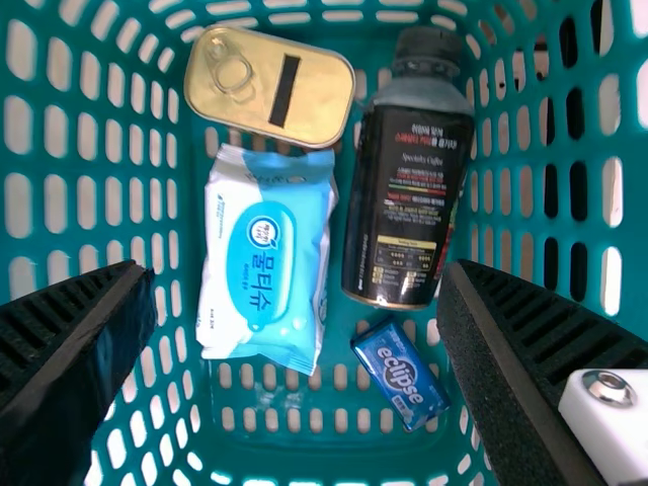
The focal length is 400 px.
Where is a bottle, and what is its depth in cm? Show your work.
Pixel: (408, 193)
Edge pixels: (381, 307), (437, 28)
Size in the image = sqrt((437 - 381)^2 + (307 - 28)^2) = 285 px
True size ≈ 16.9 cm
Distance from the camera = focal length * true size / size in the image = 400 * 16.9 / 285 = 23.7 cm
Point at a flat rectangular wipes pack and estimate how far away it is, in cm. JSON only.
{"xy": [266, 266], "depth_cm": 24.8}
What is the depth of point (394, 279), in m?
0.23
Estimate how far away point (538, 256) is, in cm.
18.6
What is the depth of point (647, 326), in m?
0.13
